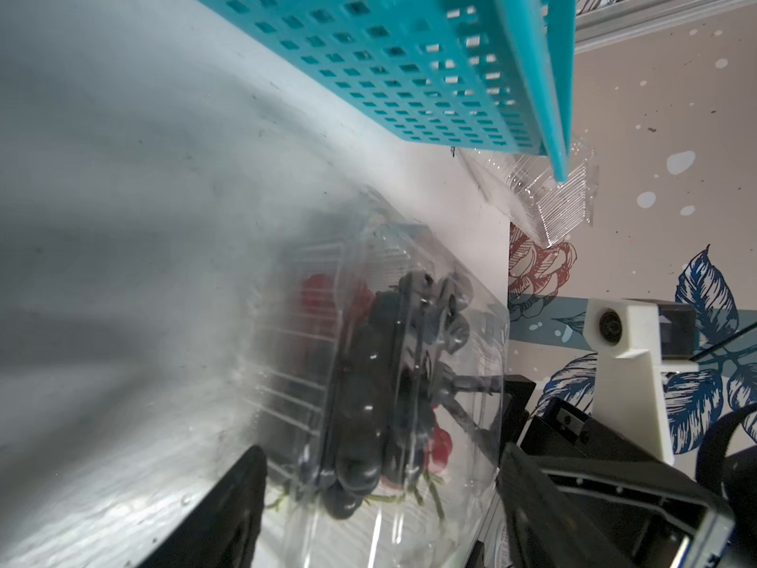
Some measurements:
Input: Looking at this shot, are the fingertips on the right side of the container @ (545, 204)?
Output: no
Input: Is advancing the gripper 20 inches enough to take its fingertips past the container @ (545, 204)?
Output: yes
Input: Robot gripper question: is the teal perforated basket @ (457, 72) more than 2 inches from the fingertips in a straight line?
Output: yes
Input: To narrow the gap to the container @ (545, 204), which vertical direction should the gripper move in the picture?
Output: up
